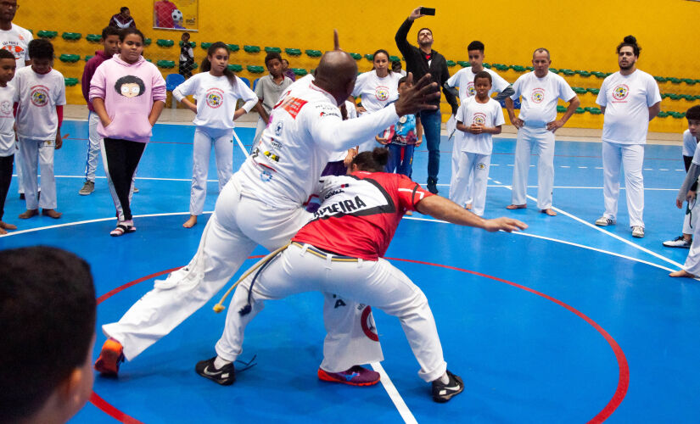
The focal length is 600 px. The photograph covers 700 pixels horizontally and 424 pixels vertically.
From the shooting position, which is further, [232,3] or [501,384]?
[232,3]

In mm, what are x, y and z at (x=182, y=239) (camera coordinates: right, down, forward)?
(-1916, 315, 6898)

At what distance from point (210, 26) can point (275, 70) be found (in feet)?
34.5

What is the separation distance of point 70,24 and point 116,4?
147 centimetres

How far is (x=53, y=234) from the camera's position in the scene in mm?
6656

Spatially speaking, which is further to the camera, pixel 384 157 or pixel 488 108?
pixel 488 108

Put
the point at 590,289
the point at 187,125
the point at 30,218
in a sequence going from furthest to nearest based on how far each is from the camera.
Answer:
the point at 187,125, the point at 30,218, the point at 590,289

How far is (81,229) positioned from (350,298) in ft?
14.9

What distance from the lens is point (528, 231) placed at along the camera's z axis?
27.0 feet

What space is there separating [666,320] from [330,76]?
12.3 ft

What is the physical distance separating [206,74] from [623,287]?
545 cm

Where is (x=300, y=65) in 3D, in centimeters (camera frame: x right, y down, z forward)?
(-162, -482, 1992)

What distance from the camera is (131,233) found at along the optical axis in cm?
696

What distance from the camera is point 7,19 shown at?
7.90 metres

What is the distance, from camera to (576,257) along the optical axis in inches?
278

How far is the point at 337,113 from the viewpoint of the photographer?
352 cm

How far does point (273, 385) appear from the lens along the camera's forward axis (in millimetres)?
3926

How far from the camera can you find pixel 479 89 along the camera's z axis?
8633 millimetres

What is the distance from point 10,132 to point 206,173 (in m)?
2.19

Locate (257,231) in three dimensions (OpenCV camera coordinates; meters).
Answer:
(-0.58, 0.12, 3.77)

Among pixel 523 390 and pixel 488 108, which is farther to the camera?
pixel 488 108

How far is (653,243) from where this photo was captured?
7.90 m

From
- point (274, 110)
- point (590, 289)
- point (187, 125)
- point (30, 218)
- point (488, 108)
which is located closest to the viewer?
point (274, 110)
